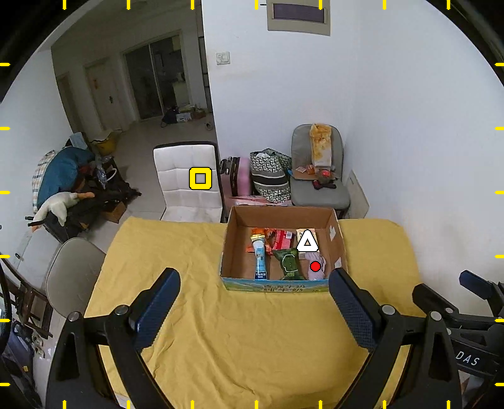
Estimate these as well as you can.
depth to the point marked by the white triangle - 56.6cm
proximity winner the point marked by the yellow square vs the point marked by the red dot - The point marked by the red dot
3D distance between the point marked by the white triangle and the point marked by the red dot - 8.9cm
